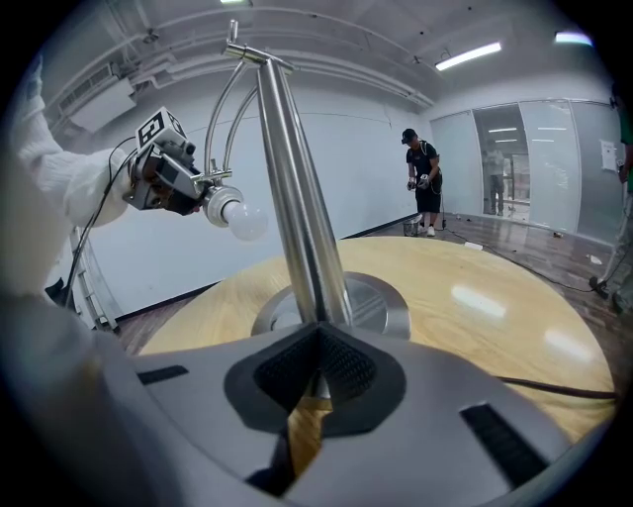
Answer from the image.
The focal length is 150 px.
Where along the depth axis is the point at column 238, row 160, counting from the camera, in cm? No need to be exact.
Close to 172cm.
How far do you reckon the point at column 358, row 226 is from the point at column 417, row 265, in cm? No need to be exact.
It comes to 255cm.
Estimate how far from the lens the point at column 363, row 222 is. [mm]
The depth is 2673mm.
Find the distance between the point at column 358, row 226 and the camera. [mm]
2654mm.
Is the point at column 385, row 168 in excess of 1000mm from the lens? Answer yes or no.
Yes.
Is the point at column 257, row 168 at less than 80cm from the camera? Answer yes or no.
No.
